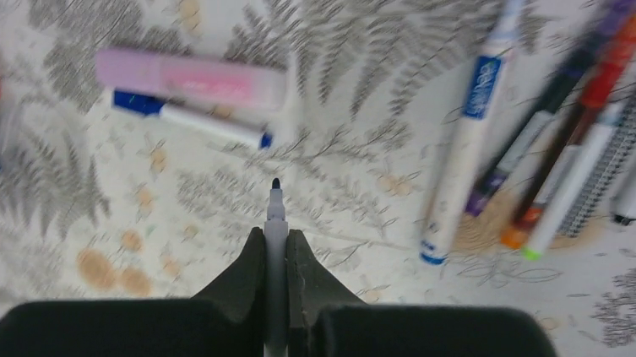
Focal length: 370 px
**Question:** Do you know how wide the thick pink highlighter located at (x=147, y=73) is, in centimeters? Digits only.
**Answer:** 2.2

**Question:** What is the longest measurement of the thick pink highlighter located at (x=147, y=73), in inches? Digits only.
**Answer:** 4.6

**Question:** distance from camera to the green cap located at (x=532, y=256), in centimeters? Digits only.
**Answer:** 18.7

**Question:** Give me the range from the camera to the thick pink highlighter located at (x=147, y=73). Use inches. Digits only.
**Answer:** 8.3

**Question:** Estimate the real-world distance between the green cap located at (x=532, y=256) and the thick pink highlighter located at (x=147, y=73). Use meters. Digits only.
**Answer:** 0.232

